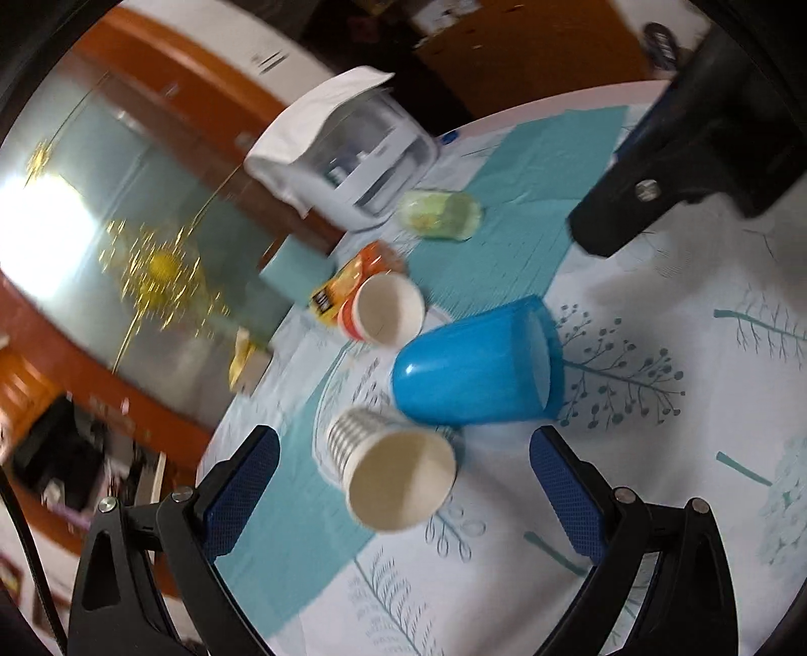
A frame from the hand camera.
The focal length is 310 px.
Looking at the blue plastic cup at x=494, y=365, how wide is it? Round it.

It measures about 6 centimeters.

